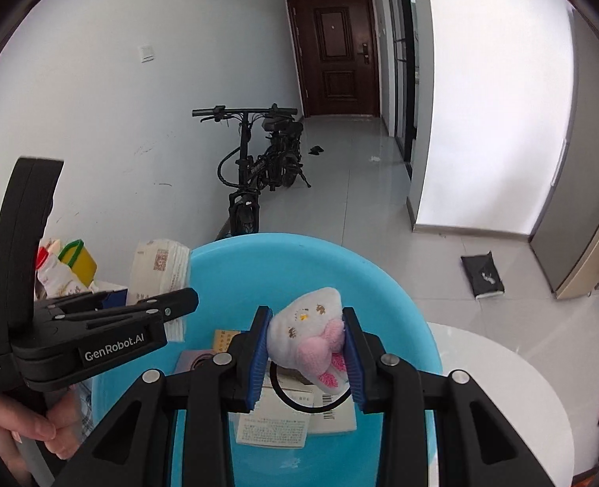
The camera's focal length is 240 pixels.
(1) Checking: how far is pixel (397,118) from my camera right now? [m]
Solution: 2.425 metres
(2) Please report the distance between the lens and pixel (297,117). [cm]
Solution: 321.1 centimetres
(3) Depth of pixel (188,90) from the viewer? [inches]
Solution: 41.7 inches
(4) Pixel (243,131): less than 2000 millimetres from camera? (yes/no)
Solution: yes
